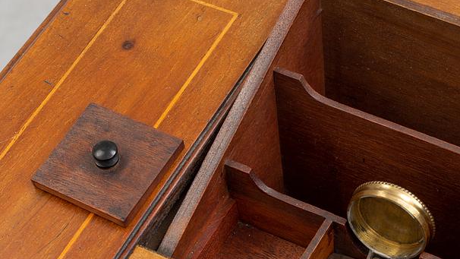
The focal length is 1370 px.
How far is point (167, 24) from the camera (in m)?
0.697
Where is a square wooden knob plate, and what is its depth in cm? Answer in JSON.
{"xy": [115, 179], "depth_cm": 63.7}
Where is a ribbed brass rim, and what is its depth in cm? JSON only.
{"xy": [395, 228], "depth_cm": 64.2}
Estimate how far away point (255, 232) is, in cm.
69.1
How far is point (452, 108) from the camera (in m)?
0.723
